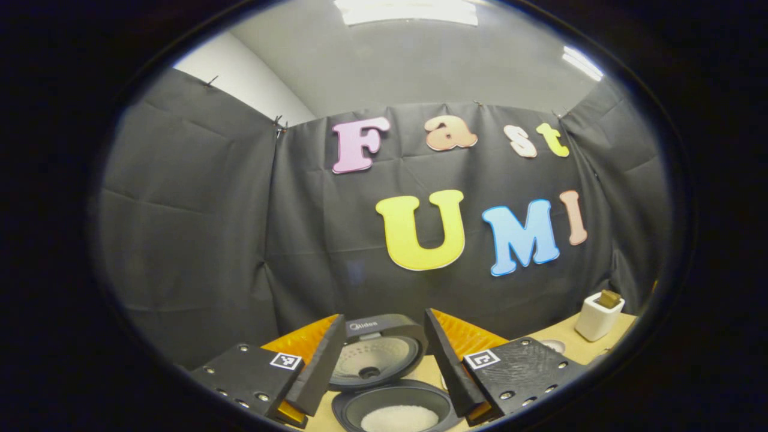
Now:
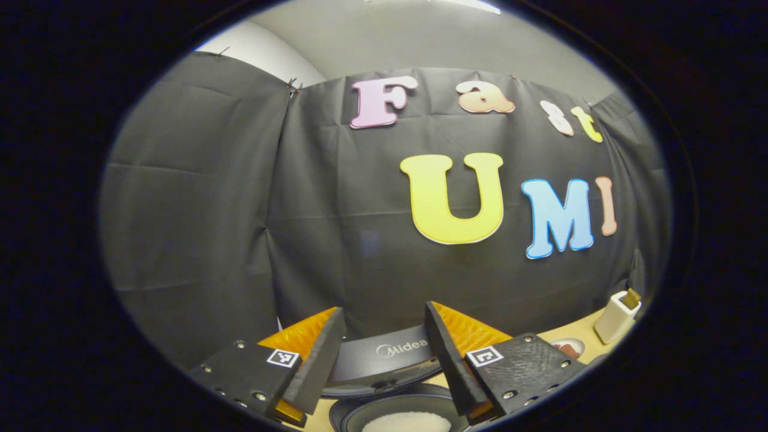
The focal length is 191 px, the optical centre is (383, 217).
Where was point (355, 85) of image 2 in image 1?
[335, 128]
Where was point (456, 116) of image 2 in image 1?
[423, 156]
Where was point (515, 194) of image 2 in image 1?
[477, 222]
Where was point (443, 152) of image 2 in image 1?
[411, 193]
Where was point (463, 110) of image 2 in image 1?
[430, 149]
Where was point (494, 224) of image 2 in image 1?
[457, 251]
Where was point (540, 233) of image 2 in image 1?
[503, 253]
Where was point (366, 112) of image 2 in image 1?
[345, 157]
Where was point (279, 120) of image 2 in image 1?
[269, 162]
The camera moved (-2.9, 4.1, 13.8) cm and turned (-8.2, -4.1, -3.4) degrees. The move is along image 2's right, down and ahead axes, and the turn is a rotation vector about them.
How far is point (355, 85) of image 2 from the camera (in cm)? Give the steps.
Same point in image 1: (335, 128)
Lens distortion: too large to triangulate
Estimated depth ≈ 76.9 cm
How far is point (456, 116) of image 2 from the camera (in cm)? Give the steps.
Same point in image 1: (423, 156)
Lens distortion: too large to triangulate
Estimated depth ≈ 64.3 cm
